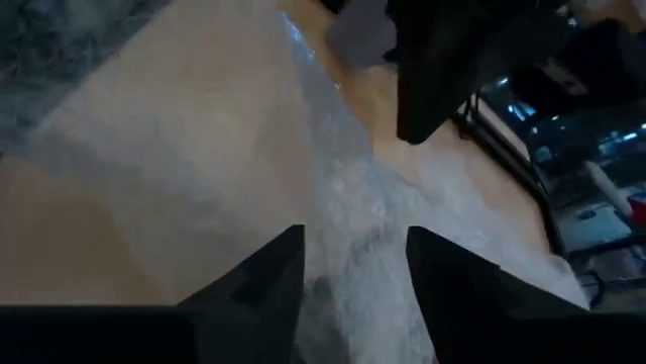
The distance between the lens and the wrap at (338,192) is 33.1 centimetres.
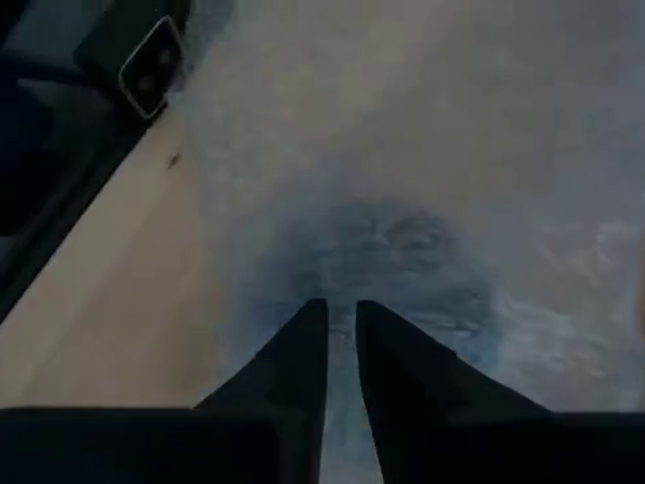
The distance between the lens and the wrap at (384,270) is 24.8 centimetres.
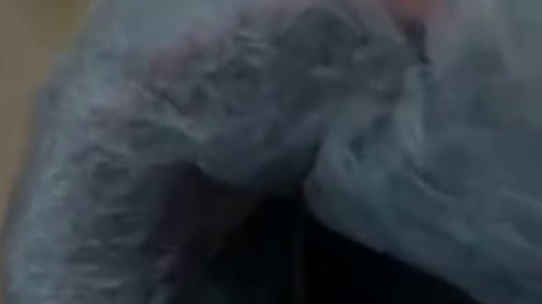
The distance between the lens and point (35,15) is 20.4 centimetres.
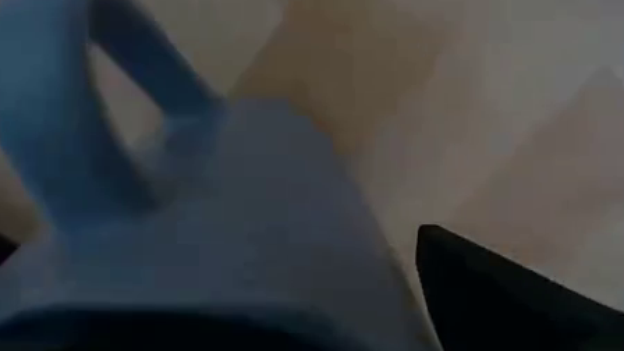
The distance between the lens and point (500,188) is 15.2 centimetres.
